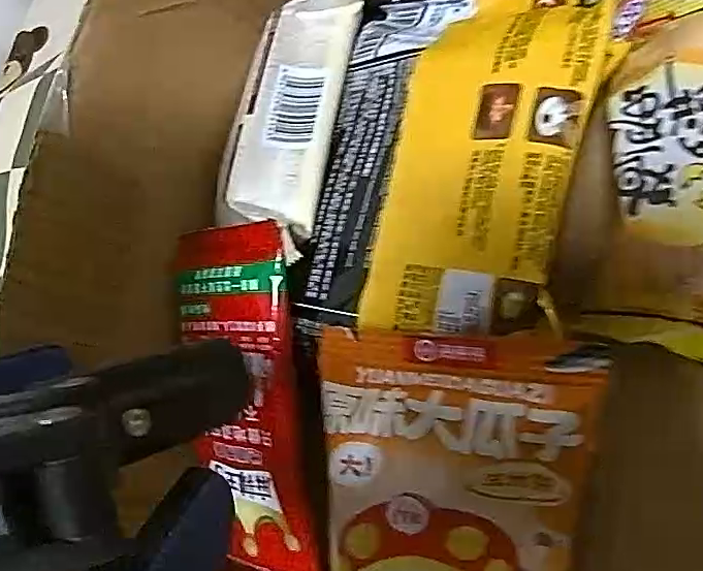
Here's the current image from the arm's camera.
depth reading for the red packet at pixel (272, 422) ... 20.1 cm
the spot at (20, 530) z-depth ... 7.1 cm
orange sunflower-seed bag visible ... yes
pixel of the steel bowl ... not in view
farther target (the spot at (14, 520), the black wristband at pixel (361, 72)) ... not visible
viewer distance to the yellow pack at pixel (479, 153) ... 16.9 cm
